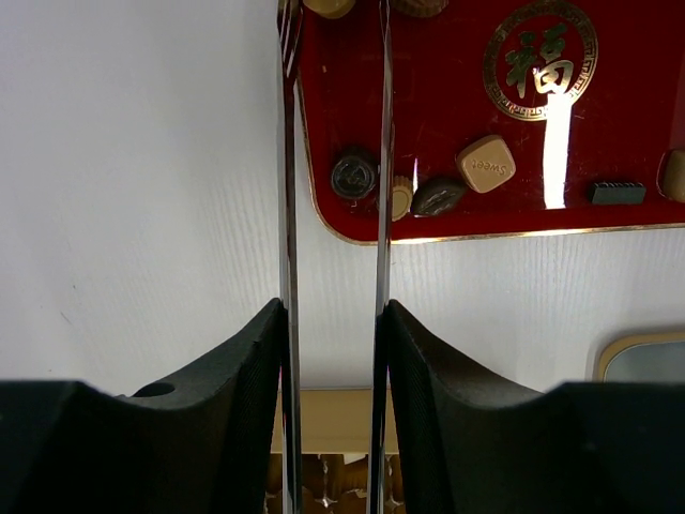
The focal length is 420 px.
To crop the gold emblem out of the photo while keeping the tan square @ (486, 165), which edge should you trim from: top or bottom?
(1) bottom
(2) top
2
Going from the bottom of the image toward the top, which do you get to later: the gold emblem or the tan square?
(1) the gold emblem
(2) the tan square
1
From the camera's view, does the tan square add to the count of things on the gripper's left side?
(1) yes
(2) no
2
